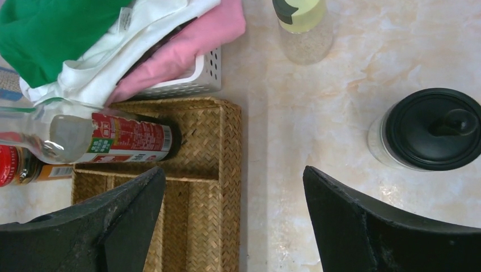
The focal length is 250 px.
fingertips to the black-knobbed jar located at x=434, y=129 under 30 centimetres? Return JSON.
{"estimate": true}
how far the yellowish-capped bottle located at x=300, y=17 from gripper fingers
I need it in centimetres. Return JSON.
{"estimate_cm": 16.4}
